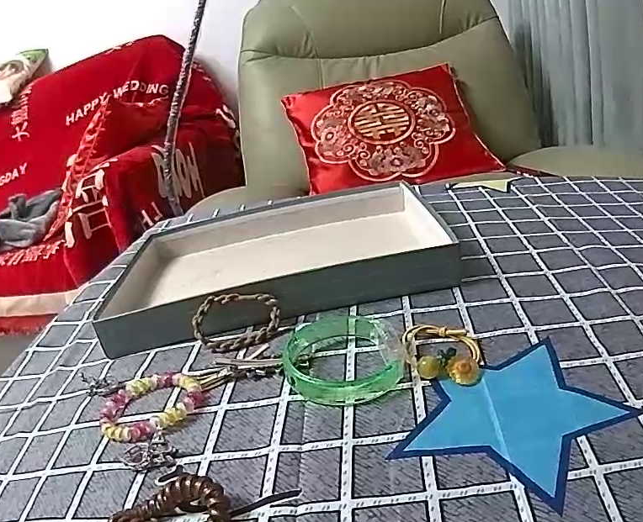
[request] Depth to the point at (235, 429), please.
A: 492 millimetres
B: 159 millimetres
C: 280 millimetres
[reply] C: 280 millimetres
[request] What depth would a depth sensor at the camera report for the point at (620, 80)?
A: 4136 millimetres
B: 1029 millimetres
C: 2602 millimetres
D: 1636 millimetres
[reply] B: 1029 millimetres
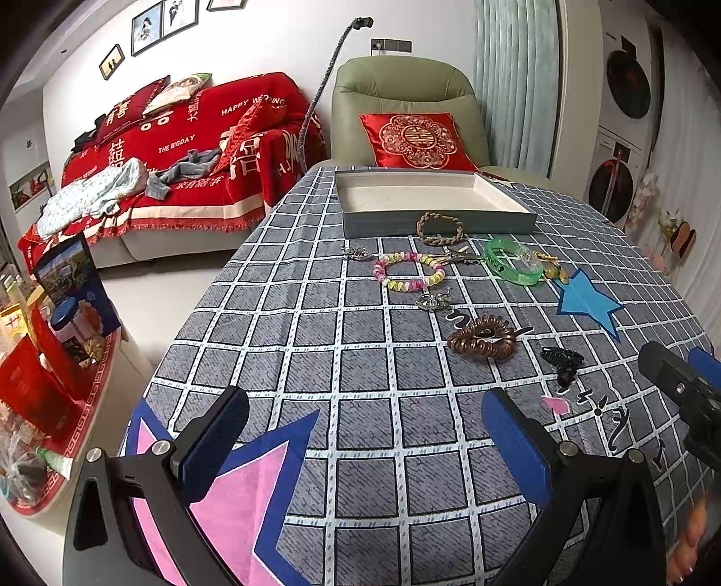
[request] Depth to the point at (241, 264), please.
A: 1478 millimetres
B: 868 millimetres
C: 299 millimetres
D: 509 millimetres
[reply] C: 299 millimetres
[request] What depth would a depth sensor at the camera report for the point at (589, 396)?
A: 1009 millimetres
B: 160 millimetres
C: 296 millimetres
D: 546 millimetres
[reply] B: 160 millimetres
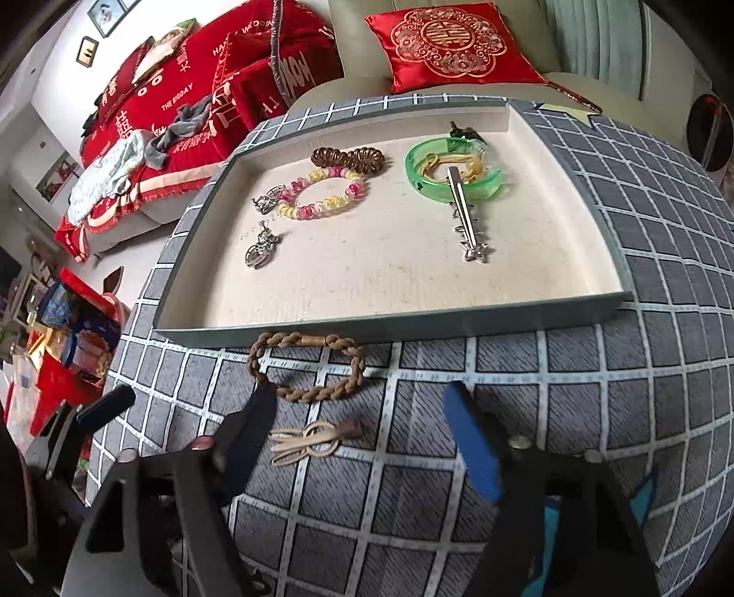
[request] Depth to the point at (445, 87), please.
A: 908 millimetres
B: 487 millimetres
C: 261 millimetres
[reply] B: 487 millimetres
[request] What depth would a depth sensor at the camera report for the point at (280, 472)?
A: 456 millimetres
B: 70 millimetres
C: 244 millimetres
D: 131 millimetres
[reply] D: 131 millimetres
